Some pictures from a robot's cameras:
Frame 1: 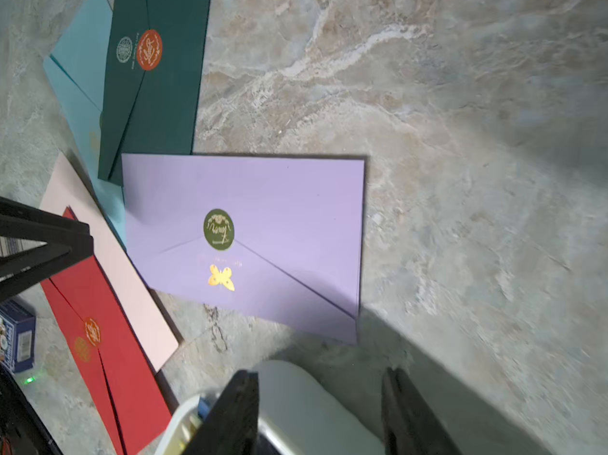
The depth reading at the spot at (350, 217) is 0.198 m.
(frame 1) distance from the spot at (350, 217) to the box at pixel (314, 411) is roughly 0.105 m
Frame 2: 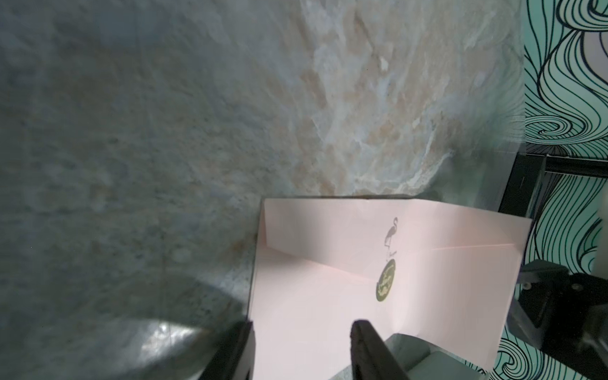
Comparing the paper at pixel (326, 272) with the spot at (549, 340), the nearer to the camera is the paper at pixel (326, 272).
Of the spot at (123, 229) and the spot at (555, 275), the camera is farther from the spot at (555, 275).
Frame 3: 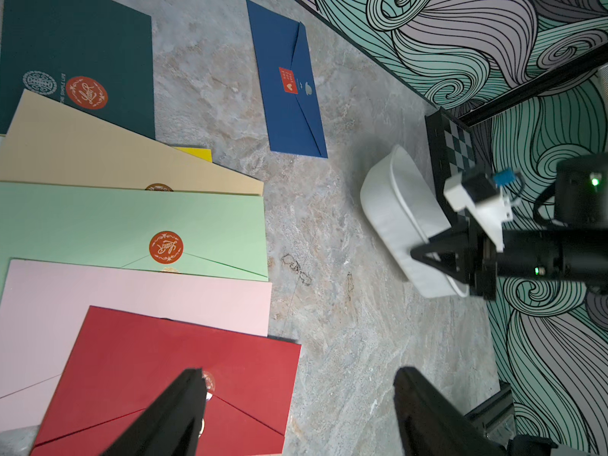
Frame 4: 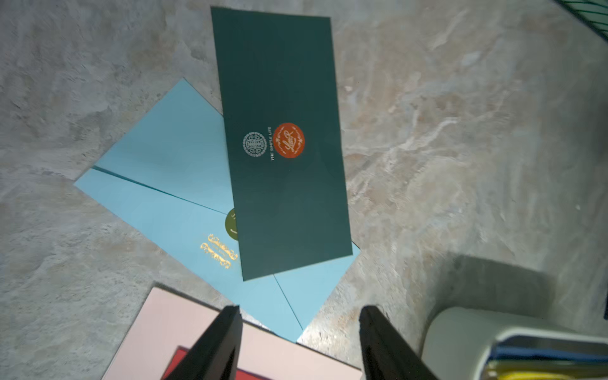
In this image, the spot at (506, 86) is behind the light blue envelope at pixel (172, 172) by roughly 0.101 m.
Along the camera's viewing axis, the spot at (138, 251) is 0.174 m out.
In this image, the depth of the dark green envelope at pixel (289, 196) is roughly 0.202 m.
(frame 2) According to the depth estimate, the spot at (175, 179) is 0.069 m from the camera.
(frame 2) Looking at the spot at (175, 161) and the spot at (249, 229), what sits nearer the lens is the spot at (175, 161).
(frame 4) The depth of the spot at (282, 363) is 0.212 m.
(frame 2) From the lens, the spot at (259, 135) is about 0.084 m away.
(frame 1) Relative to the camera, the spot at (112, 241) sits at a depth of 0.304 m.
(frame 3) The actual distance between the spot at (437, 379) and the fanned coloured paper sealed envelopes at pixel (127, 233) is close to 0.562 m.
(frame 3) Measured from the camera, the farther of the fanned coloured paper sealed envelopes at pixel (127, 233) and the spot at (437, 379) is the spot at (437, 379).
